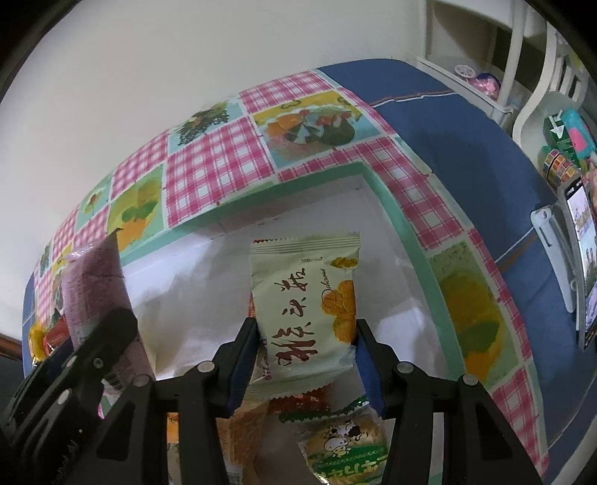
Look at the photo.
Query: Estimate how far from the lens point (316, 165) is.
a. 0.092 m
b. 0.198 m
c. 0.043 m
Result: b
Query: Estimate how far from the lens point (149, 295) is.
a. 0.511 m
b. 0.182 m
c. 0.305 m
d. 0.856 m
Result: b
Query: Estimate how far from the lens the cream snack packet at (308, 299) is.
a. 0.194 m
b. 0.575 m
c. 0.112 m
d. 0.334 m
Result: c
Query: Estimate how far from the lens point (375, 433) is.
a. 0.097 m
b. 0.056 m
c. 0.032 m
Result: a
